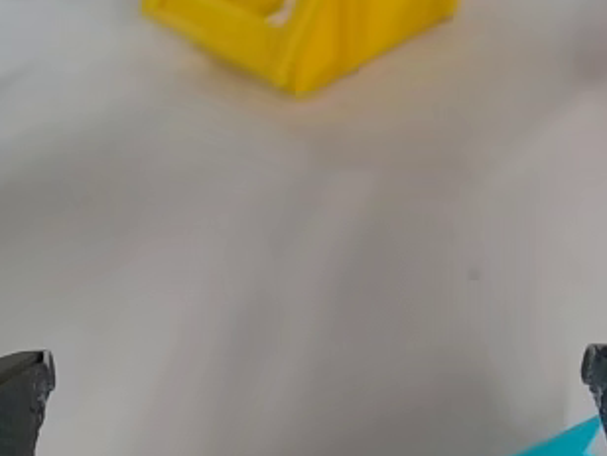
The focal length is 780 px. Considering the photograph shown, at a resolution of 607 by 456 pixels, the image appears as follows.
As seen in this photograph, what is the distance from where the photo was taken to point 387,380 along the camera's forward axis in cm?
28.2

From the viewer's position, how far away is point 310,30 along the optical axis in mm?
414

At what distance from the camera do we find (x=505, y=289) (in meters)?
0.32

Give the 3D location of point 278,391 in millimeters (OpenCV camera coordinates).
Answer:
(-9, 60, 279)

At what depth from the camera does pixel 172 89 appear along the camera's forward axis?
439mm

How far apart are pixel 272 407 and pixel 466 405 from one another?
0.225ft

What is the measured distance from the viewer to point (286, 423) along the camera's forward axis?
0.877 ft

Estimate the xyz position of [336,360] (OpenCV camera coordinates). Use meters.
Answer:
(0.012, 0.050, 0.290)

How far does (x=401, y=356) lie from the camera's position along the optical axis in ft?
0.95

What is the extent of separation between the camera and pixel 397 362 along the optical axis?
0.945ft

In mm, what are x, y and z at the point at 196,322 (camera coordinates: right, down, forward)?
(-43, 38, 306)

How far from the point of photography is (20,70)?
46.1 centimetres

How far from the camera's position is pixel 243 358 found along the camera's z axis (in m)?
0.29
